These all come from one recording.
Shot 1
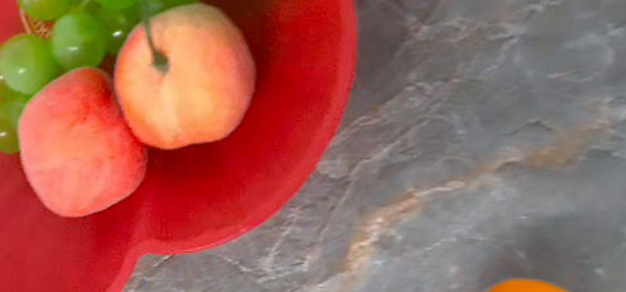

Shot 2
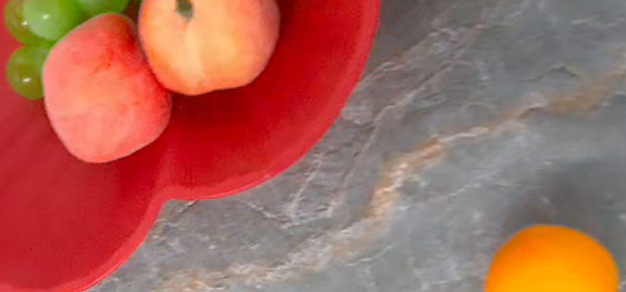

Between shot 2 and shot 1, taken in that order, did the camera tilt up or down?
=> Up
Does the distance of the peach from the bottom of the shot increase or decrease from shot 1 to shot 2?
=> Increase
